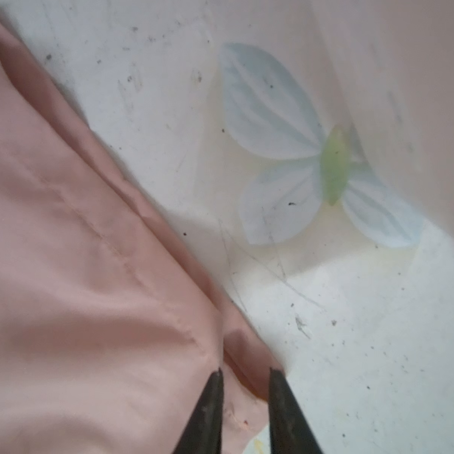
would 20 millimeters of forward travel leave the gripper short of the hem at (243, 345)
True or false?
True
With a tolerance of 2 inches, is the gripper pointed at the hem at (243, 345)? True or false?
True
